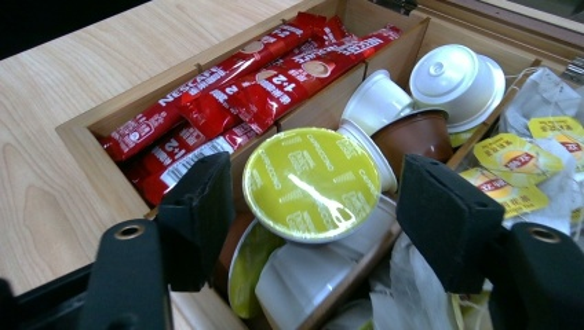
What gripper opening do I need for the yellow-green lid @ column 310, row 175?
4.9 centimetres or so.

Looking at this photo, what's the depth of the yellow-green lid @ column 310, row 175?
Maybe 11.4 centimetres.

